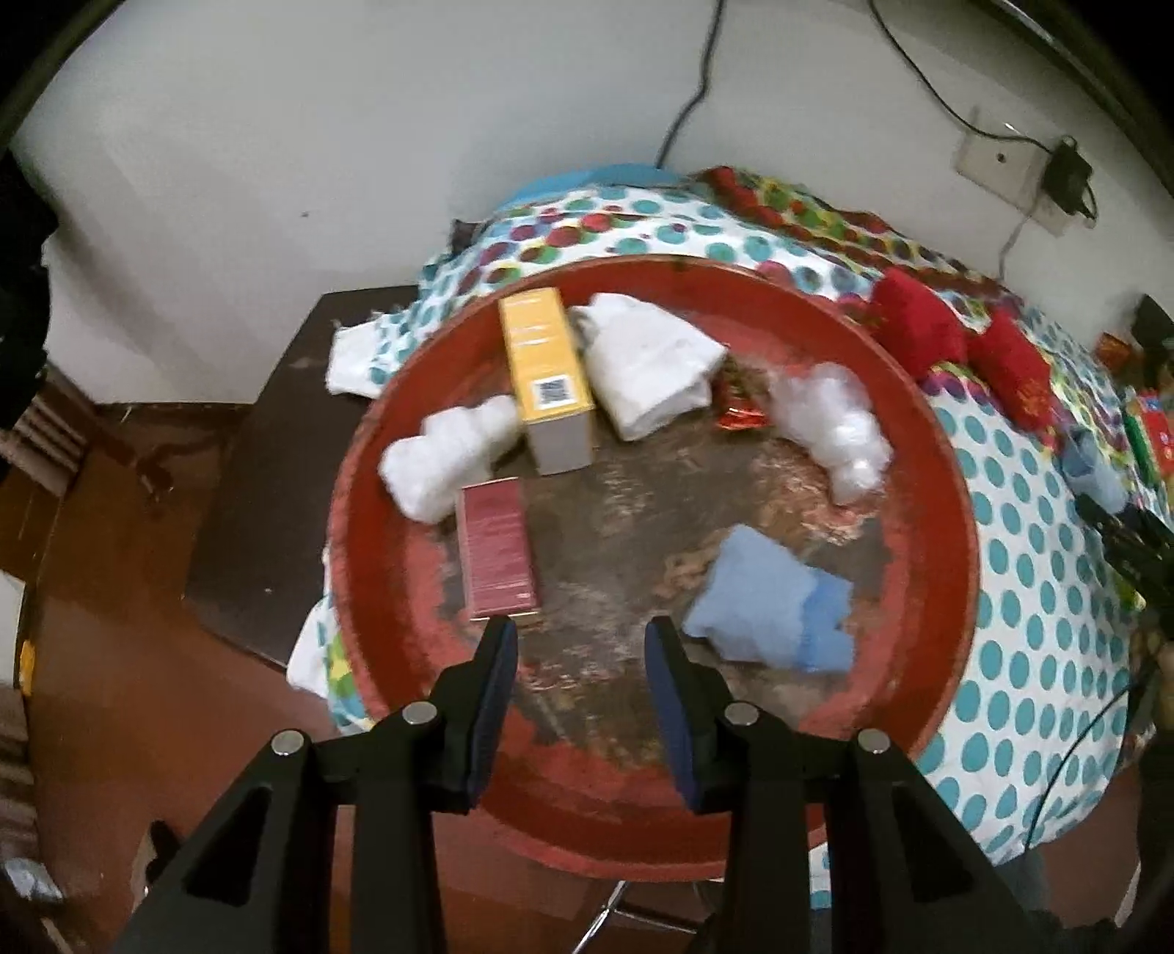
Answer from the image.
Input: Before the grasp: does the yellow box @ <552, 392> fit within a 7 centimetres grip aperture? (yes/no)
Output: yes
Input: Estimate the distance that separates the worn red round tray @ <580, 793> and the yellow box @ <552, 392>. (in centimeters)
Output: 17.7 centimetres
